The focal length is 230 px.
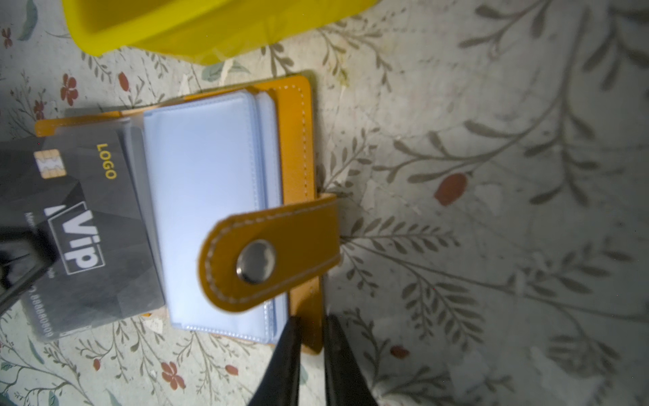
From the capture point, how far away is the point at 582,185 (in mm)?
63

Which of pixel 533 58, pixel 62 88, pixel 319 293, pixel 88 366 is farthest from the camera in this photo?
pixel 88 366

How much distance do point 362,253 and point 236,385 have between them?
0.099 meters

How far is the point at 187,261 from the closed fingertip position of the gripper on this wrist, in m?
0.061

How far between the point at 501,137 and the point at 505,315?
5.3 centimetres

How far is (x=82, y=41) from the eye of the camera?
0.063 metres

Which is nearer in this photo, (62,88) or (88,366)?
(62,88)

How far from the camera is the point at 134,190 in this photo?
0.108m

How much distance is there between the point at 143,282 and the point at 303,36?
13.0 centimetres

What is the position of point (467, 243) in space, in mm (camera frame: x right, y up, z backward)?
(50, -14, -74)

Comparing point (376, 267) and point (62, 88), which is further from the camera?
point (62, 88)

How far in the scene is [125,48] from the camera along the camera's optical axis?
0.373 ft

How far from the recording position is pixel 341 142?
0.084 meters

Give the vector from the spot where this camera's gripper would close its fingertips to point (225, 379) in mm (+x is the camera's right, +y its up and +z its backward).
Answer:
(-46, -40, -27)

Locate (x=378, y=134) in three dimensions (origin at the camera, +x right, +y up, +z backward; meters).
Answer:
(0.023, 0.021, -0.079)

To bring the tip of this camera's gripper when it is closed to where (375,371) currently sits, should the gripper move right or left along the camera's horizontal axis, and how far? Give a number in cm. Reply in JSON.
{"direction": "right", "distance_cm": 2.6}

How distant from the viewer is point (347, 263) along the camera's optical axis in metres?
0.089

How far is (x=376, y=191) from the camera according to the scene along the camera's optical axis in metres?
0.082

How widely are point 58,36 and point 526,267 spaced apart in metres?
0.245

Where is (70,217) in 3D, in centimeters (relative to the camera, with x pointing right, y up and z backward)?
(-11.1, -0.8, -10.4)

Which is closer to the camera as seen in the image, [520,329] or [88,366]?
[520,329]

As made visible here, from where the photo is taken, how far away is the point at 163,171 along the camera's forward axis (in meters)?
0.100

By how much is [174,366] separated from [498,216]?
0.580ft

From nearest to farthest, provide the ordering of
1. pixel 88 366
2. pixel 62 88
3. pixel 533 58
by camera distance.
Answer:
pixel 533 58 → pixel 62 88 → pixel 88 366

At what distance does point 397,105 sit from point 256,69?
57 mm

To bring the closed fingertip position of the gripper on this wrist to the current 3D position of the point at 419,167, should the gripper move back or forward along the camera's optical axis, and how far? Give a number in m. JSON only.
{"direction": "back", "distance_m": 0.018}

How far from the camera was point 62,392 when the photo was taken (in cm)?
18.9
